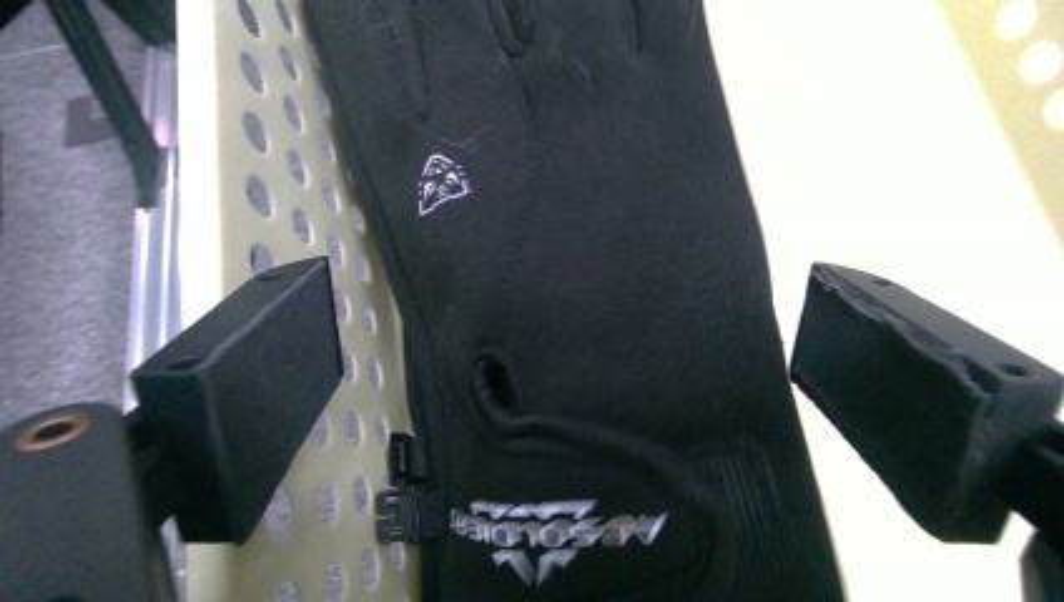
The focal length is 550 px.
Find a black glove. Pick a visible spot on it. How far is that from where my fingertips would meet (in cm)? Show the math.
Where the fingertips would meet: pixel (580, 311), depth ≈ 11.2 cm
Black glove: pixel (658, 385), depth ≈ 12.7 cm
Forward = object depth - fingertip depth = 12.7 - 11.2 = 1.5 cm
Right of the fingertips ≈ 2.0 cm
Down from the fingertips ≈ 1.8 cm
Total distance = √(forward² + right² + down²) = √(1.5² + 2.0² + 1.8²) = 3.1 cm
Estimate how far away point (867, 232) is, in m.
0.155
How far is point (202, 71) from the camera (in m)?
0.100
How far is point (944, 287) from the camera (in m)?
0.150
